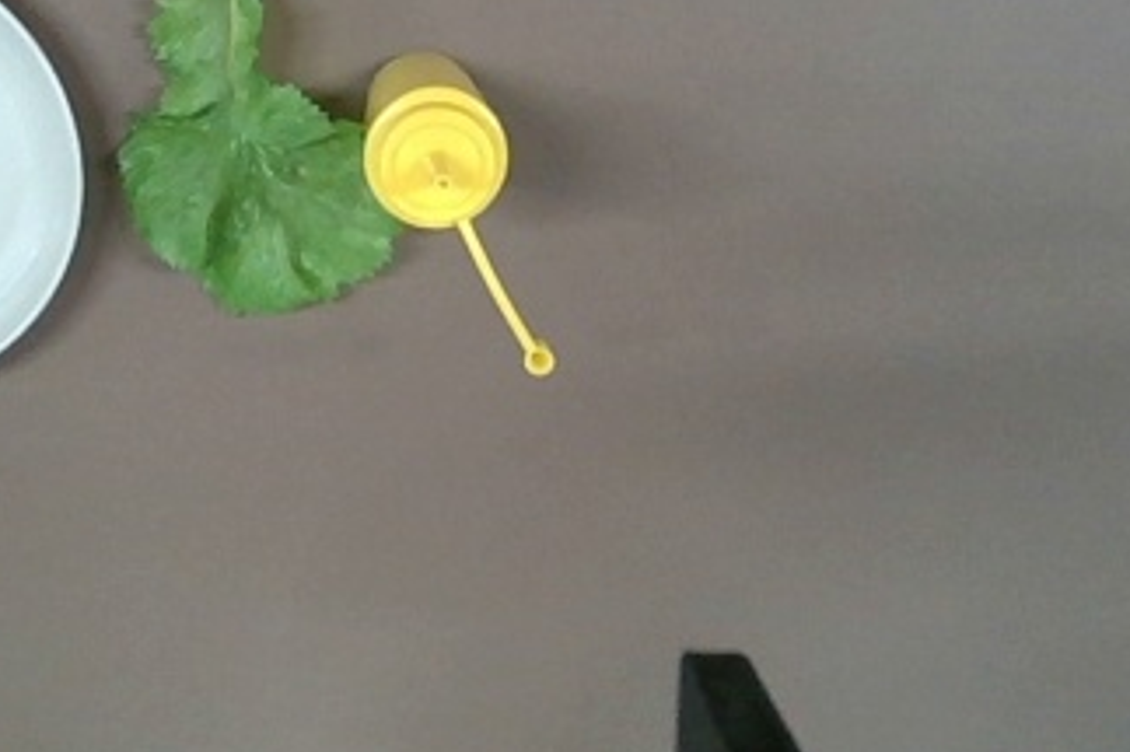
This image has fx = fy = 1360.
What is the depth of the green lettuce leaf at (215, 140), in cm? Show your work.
Physical size ≈ 8.9 cm
Opposite edges: (126, 186), (307, 95)
Apparent size = √((307 - 126)² + (186 - 95)²) = 203 px
Depth = focal length · physical size / apparent size = 1360 · 8.9 / 203 = 59.6 cm
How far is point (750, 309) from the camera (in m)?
0.603
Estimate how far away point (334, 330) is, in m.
0.607
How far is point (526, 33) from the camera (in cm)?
57.9
